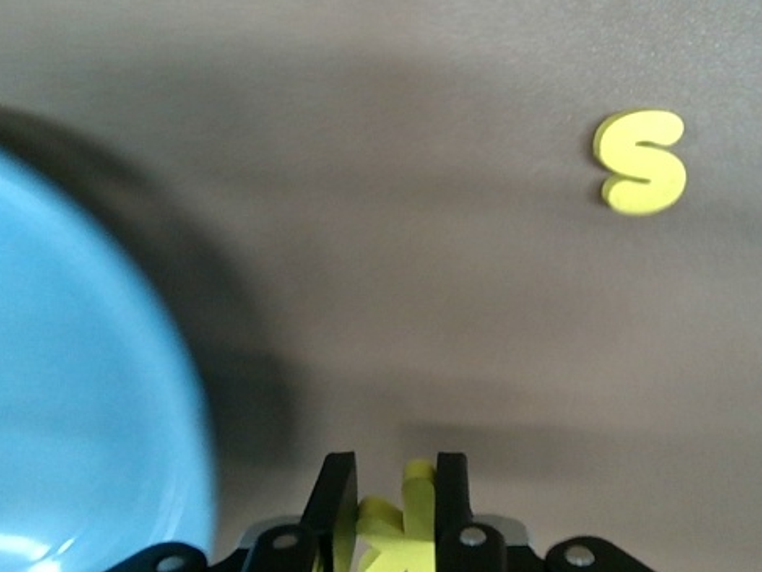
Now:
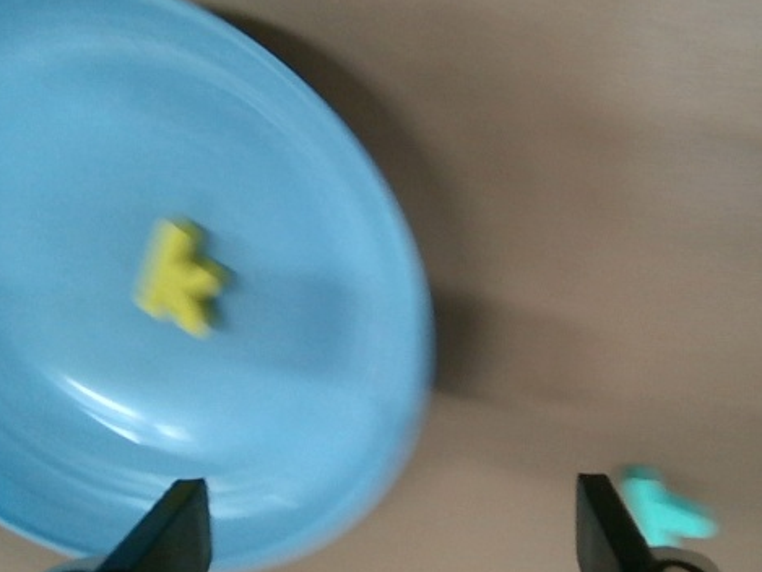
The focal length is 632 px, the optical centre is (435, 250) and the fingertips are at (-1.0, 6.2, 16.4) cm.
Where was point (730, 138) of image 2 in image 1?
[524, 186]
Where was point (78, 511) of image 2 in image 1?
out of view
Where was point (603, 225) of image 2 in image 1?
[403, 286]
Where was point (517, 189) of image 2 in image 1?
[300, 252]
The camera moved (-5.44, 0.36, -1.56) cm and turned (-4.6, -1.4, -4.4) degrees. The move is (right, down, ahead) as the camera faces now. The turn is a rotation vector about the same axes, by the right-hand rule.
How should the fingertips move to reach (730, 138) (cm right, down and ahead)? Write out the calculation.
Match in image 1: (524, 186)
Lens distortion: small
Without the rotation = (524, 186) rotated by (4.6, 1.4, 4.4) degrees = (548, 142)
Parallax in x = 548 − 730 = -182 px
Pixels from centre = 548 − 435 = 113 px
Depth = (focal length × move right − pixels from centre × move ahead) ÷ parallax = (632 × (-5.44) − 113 × (-1.56)) ÷ (-182) = (-3438.08 − (-176.28)) ÷ (-182) = -3261.8 ÷ (-182) = 17.9 cm
Right of the camera = (x − centre x) × depth ÷ focal length = (730 − 435) × 17.9 ÷ 632 = 8.4 cm
Down from the camera = (y − centre y) × depth ÷ focal length = (138 − 250) × 17.9 ÷ 632 = -3.2 cm
Offset = (right, down, depth) − fingertips = (8.4, -3.2, 17.9) − (-1.0, 6.2, 16.4) = (9.4, -9.4, 1.5) cm
Between the fingers? no
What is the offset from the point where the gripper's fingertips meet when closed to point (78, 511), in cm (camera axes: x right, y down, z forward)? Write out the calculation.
Match in image 1: out of view, so can't triangulate
Depth ≈ 23.1 cm
Right of the camera ≈ -13.2 cm
Down from the camera ≈ 9.6 cm
Offset = (right, down, depth) − fingertips = (-13.2, 9.6, 23.1) − (-1.0, 6.2, 16.4) = (-12.2, 3.4, 6.7) cm
Between the fingers? no
